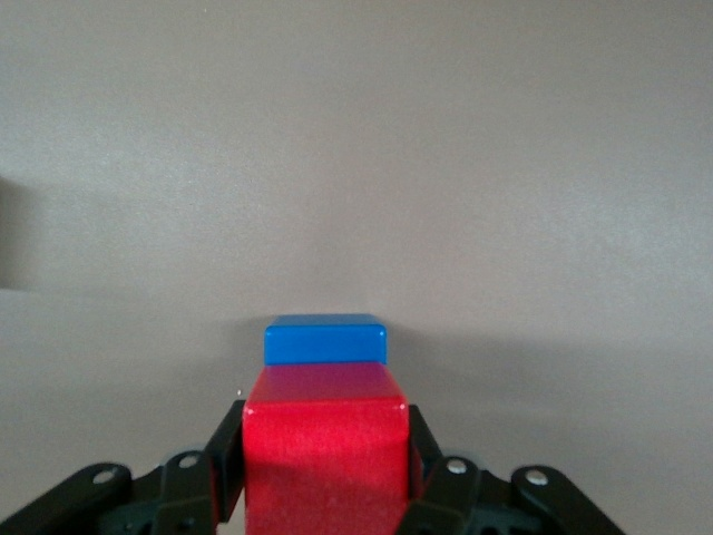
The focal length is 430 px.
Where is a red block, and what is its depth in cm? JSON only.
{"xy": [325, 426], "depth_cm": 13.4}
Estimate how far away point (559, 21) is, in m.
0.23
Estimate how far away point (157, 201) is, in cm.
21.6
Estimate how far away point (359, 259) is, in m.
0.22
